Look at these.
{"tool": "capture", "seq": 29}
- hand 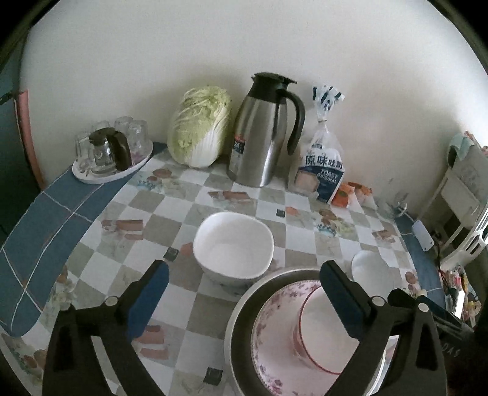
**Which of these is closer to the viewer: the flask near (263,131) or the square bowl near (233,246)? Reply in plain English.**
Looks like the square bowl.

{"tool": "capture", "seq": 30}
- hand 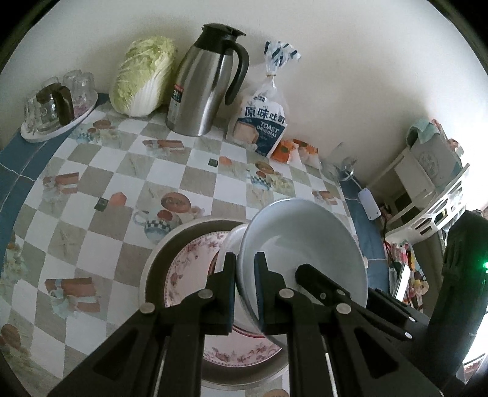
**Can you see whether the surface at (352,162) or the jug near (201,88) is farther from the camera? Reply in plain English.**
The surface at (352,162).

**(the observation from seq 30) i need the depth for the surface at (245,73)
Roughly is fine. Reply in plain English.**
Its depth is about 29 cm.

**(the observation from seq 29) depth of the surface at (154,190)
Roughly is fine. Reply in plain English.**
The depth is 39 cm.

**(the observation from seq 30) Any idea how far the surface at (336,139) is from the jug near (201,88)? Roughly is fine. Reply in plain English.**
About 48 cm.

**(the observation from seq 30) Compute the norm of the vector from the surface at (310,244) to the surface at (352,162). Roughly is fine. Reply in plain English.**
About 50 cm.

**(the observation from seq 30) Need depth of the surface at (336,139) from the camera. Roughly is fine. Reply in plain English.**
Approximately 57 cm.

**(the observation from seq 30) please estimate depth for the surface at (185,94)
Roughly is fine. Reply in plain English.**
The camera is 34 cm from the surface at (185,94).

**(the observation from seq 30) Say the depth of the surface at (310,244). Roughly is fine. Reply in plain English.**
Its depth is about 16 cm.

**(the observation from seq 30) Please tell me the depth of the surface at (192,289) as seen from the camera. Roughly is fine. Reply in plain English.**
22 cm.

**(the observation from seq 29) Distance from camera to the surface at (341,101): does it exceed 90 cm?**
No

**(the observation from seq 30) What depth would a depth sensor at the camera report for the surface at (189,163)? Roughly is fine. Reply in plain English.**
It's 37 cm away.

